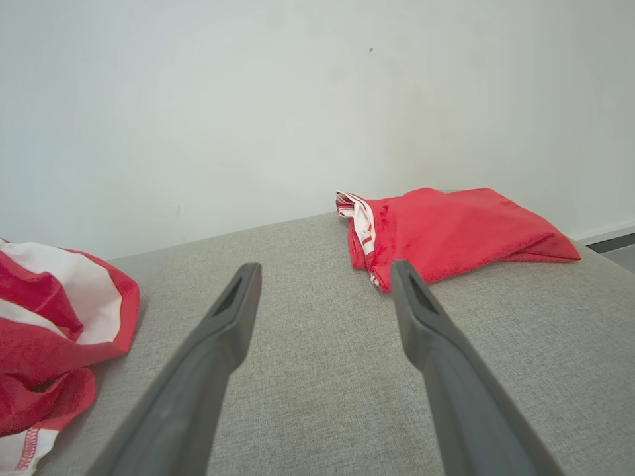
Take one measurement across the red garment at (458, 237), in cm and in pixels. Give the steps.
Real size ≈ 19.6 cm
Edges: (349, 242), (562, 234)
Apparent size = √((562 - 349)² + (242 - 234)²) = 213 px
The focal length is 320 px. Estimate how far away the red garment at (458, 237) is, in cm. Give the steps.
Depth = focal length · real size / apparent size = 320 · 19.6 / 213 = 29.4 cm
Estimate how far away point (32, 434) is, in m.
0.178
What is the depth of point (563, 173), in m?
0.686
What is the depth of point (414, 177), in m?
0.629
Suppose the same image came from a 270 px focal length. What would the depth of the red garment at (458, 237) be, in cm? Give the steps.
Depth = focal length · real size / apparent size = 270 · 19.6 / 213 = 24.8 cm
